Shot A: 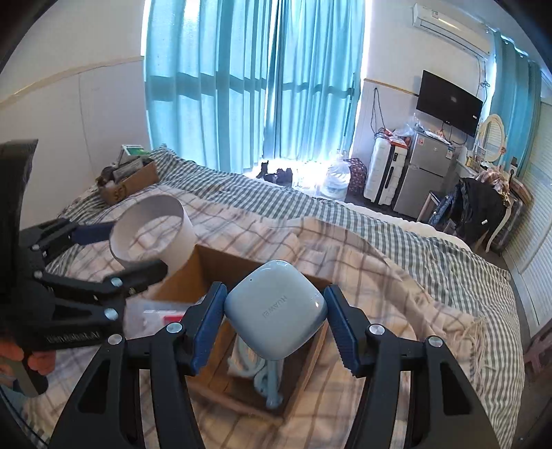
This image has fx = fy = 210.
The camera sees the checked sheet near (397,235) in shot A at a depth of four hundred seventy-seven millimetres.
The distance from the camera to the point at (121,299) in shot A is ninety-six millimetres.
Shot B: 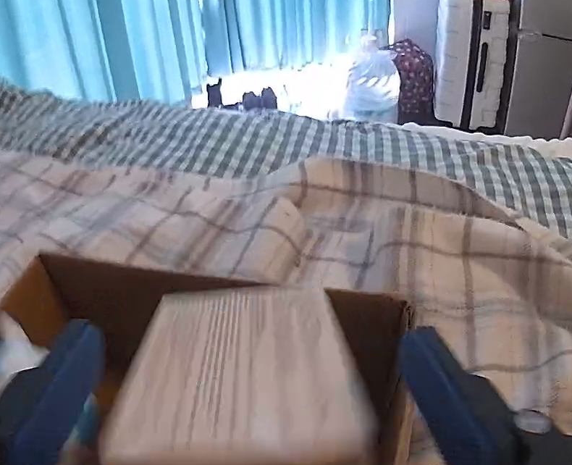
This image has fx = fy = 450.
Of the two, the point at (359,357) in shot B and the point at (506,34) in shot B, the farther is the point at (506,34) in shot B.
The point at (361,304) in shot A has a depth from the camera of three hundred twenty-five millimetres.
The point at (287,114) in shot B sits five hundred forty-two millimetres from the camera.
